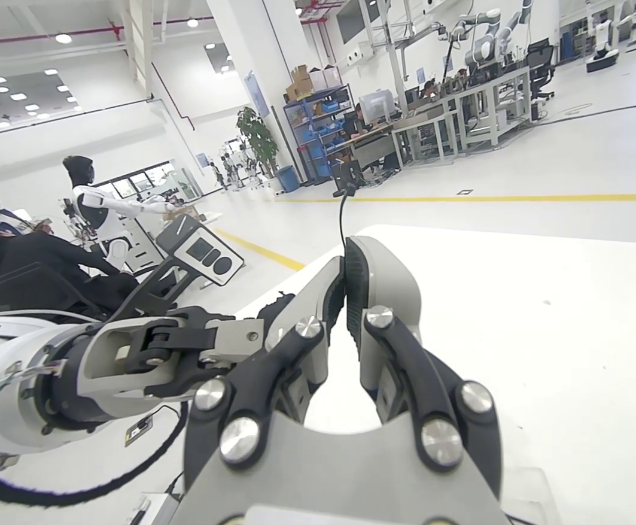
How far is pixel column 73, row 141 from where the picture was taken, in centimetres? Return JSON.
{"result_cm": 605}
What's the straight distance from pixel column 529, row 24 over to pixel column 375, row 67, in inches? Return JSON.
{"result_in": 106}
